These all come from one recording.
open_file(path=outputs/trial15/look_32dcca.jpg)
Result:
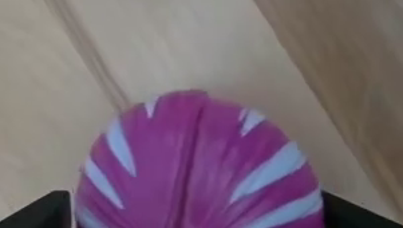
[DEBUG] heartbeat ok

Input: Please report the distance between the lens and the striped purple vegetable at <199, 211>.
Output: 80 mm
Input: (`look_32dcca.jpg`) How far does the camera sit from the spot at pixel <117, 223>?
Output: 82 mm
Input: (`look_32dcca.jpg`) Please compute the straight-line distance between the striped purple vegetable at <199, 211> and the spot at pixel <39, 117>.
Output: 67 mm
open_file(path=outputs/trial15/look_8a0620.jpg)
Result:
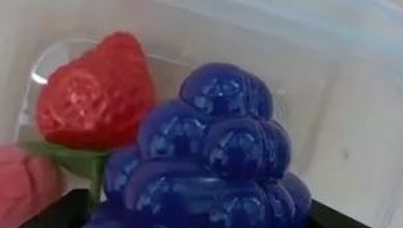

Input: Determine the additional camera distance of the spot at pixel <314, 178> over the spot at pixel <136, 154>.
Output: 56 mm
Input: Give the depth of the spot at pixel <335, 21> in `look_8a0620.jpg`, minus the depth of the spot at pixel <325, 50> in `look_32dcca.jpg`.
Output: 23 mm
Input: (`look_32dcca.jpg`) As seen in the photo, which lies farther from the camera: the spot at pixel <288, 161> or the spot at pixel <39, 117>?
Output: The spot at pixel <39, 117>
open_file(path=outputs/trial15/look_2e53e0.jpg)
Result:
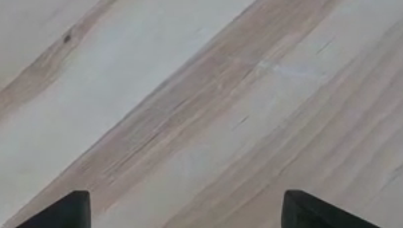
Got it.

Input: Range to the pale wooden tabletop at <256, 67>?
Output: 194 mm
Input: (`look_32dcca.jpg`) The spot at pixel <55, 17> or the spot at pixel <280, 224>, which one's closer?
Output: The spot at pixel <280, 224>
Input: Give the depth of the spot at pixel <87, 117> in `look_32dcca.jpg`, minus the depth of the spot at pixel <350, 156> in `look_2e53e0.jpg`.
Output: -67 mm
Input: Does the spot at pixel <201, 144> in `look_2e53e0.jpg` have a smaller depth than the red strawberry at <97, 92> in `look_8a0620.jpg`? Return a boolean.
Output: False
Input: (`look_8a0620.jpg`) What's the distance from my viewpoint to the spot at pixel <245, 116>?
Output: 88 mm
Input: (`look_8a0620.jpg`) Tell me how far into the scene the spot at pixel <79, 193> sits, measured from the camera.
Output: 100 mm
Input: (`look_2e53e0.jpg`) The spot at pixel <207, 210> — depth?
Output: 187 mm
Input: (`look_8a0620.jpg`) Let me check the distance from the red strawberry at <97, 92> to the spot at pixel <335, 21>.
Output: 75 mm
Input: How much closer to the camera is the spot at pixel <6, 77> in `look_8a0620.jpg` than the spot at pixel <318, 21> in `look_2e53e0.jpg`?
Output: 77 mm
